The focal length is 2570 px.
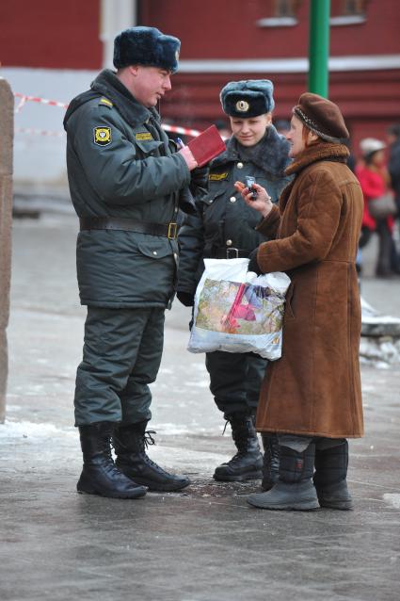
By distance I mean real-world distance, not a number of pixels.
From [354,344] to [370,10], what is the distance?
36.5m

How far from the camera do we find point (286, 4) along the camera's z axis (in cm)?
4818

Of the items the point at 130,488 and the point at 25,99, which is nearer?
the point at 130,488

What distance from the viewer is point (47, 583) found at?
313 inches

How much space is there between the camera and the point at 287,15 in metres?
48.2

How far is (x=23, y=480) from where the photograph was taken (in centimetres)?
1080

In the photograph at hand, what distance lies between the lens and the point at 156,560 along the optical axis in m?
8.52

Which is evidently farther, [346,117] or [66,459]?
[346,117]

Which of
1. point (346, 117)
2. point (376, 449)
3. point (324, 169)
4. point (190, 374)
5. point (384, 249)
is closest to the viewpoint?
point (324, 169)

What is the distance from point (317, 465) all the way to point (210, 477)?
1.01m

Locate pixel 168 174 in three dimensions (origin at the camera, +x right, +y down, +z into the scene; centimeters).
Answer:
(-12, -50, 1026)

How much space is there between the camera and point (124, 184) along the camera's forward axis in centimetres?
1009

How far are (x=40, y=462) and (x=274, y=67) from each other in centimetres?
3649

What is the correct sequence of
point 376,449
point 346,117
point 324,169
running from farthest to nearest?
point 346,117
point 376,449
point 324,169

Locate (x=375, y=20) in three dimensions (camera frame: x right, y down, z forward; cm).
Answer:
(315, -504, 4626)

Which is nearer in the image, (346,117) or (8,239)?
(8,239)

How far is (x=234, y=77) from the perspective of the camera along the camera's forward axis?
49035mm

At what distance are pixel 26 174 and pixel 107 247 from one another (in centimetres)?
3975

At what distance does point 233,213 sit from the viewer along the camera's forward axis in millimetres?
11344

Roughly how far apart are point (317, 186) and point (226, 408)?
6.19 feet

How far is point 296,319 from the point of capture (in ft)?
33.5

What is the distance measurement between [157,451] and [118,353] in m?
2.12

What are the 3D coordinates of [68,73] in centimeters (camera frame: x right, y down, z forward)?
(-257, -442, 5014)
